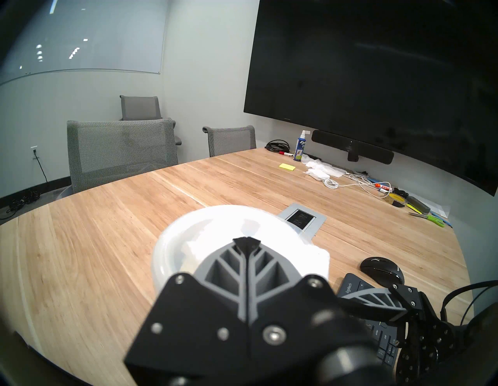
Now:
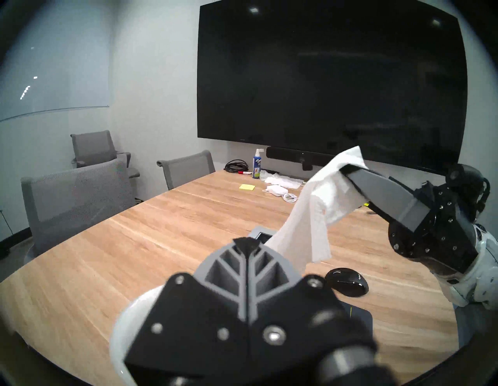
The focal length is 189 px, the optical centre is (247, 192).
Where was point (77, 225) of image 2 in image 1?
[119, 175]
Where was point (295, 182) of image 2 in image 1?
[337, 171]
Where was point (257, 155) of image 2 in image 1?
[302, 136]
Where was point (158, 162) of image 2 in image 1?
[204, 128]
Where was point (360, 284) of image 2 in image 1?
[397, 276]
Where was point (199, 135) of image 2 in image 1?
[245, 110]
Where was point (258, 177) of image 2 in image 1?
[300, 159]
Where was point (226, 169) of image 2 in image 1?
[267, 147]
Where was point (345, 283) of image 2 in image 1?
[382, 271]
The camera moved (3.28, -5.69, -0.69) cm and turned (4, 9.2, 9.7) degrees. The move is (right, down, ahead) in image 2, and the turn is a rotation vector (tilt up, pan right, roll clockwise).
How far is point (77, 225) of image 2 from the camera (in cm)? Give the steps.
In image 1: (119, 175)
Lens distortion: too large to triangulate
Estimated depth ≈ 68.3 cm
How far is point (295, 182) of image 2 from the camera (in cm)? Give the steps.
In image 1: (337, 171)
Lens distortion: small
Without the rotation = (337, 171) rotated by (-4, -9.2, -9.7) degrees = (298, 174)
Disparity in y = 174 - 182 = -8 px, too small to triangulate
Estimated depth ≈ 117.4 cm
